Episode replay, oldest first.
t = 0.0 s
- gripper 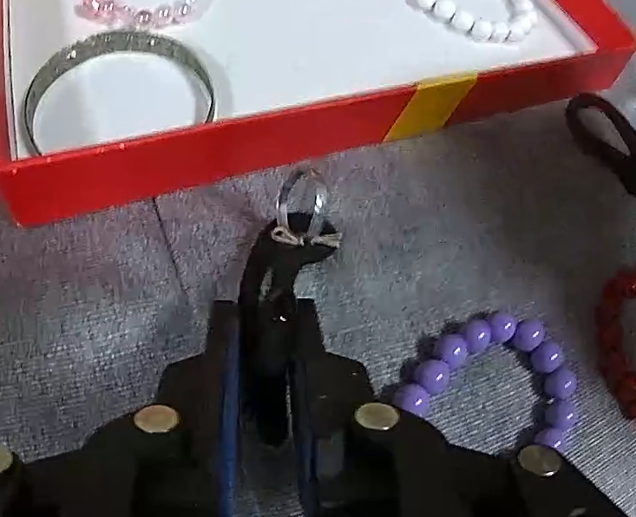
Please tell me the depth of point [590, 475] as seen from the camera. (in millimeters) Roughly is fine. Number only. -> 139
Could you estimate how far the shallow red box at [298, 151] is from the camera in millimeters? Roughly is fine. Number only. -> 160
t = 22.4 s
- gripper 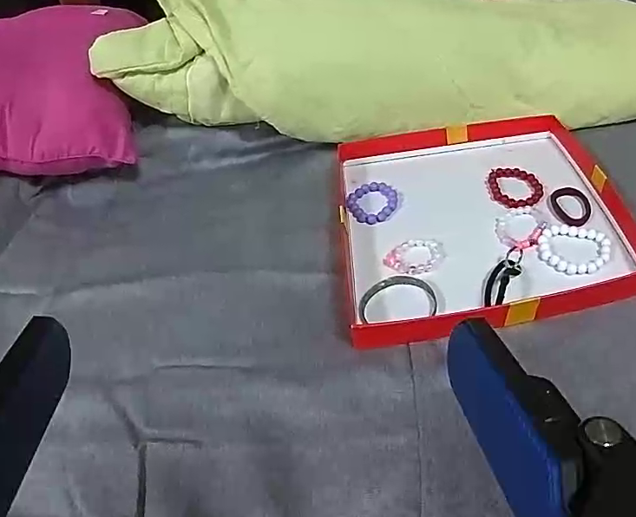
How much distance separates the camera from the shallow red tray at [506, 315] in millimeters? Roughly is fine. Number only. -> 400
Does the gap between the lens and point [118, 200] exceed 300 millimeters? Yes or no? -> Yes.
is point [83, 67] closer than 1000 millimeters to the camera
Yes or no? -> Yes.
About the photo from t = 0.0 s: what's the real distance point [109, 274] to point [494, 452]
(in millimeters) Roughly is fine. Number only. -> 117
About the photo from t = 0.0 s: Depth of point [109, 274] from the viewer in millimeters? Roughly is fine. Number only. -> 137
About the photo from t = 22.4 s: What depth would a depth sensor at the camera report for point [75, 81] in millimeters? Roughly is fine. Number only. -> 623
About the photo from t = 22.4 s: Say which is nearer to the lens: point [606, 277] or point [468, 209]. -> point [606, 277]
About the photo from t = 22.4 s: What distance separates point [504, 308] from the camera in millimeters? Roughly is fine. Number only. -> 394
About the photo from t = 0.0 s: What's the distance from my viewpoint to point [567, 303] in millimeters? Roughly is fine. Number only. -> 164
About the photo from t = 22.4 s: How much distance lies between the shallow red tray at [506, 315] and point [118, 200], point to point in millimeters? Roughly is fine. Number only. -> 495
